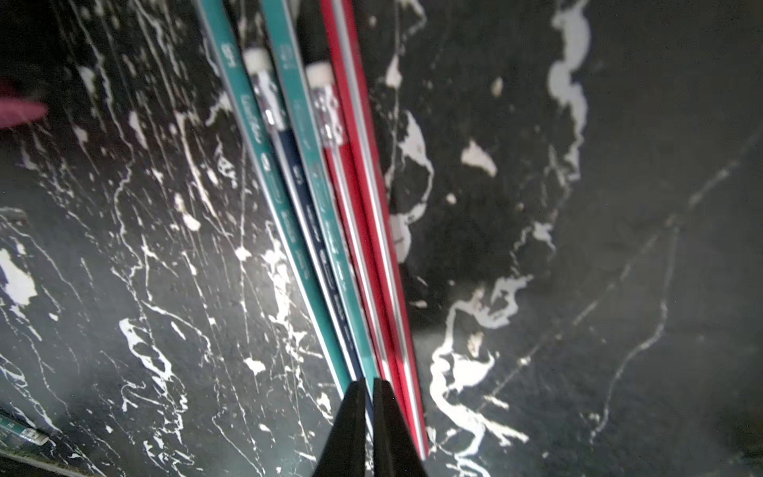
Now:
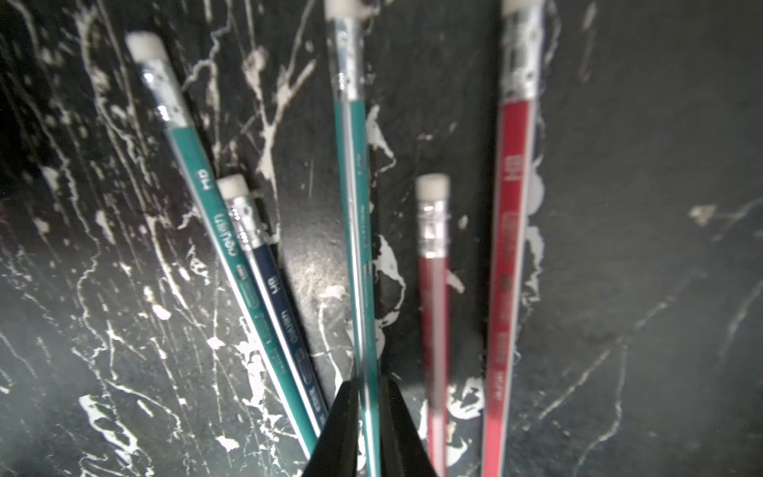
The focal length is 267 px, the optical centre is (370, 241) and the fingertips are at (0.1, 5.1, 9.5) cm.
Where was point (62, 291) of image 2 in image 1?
[101, 206]
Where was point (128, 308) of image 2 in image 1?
[160, 220]
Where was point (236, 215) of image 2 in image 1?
[261, 91]
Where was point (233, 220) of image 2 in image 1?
[258, 98]
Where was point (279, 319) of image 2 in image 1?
[304, 214]
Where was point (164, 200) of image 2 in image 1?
[192, 93]
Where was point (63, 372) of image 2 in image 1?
[105, 295]
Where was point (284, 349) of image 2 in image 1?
[310, 249]
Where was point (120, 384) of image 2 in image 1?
[155, 305]
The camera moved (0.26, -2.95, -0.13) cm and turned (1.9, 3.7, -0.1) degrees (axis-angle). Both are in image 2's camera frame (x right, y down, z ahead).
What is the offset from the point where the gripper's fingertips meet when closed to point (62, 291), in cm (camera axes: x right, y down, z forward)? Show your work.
Same point in image 1: (101, 206)
Lens distortion: small
Without the rotation = (101, 206) rotated by (-1.9, -3.7, 0.1) degrees = (65, 212)
Disparity in y = 212 - 291 = -79 px
Pixels from centre = 212 - 241 = -29 px
Depth = (focal length · move down - pixels from centre · move ahead) / disparity = (267 · (-2.95) - (-29) · (-0.13)) / (-79) = (-787.65 - 3.77) / (-79) = -791.42 / (-79) = 10.0 cm
Right of the camera ≈ -11.5 cm
Down from the camera ≈ 1.7 cm
Offset = (right, down, depth) - fingertips = (-11.5, 1.7, 10.0) - (0.1, 5.1, 9.5) = (-11.6, -3.4, 0.5) cm
Between the fingers? no
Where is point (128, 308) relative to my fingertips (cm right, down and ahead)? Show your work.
Same point in image 1: (160, 220)
Lens distortion: small
Without the rotation = (160, 220) rotated by (-1.9, -3.7, 0.1) degrees = (131, 228)
Disparity in y = 228 - 308 = -80 px
Pixels from centre = 228 - 241 = -13 px
Depth = (focal length · move down - pixels from centre · move ahead) / disparity = (267 · (-2.95) - (-13) · (-0.13)) / (-80) = (-787.65 - 1.69) / (-80) = -789.34 / (-80) = 9.9 cm
Right of the camera ≈ -9.0 cm
Down from the camera ≈ 2.3 cm
Offset = (right, down, depth) - fingertips = (-9.0, 2.3, 9.9) - (0.1, 5.1, 9.5) = (-9.1, -2.8, 0.4) cm
Between the fingers? no
